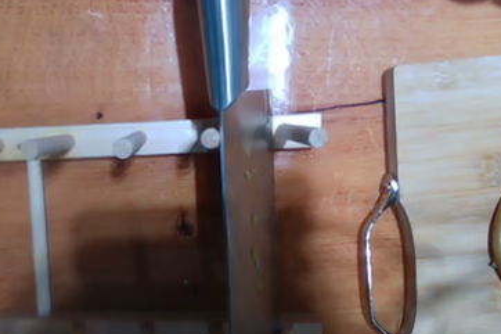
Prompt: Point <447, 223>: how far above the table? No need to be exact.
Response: approx. 18 mm

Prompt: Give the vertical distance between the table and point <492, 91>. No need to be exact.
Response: approx. 18 mm

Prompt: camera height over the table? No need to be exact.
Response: approx. 385 mm

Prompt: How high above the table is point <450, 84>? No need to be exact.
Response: approx. 18 mm

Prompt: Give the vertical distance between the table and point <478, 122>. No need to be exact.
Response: approx. 18 mm

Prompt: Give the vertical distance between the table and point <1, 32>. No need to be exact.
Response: approx. 0 mm

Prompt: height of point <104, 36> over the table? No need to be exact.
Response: approx. 0 mm

